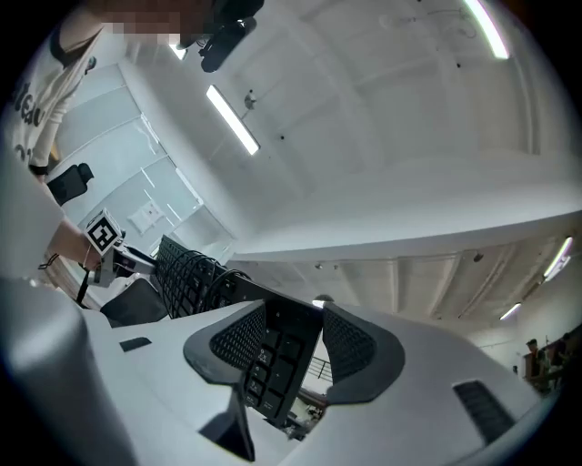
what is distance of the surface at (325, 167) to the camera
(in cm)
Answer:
235.9
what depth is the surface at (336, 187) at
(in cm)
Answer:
238.3
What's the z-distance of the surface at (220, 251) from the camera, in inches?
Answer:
90.1
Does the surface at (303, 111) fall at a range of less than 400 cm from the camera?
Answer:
yep
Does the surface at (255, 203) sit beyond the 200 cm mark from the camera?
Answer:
yep
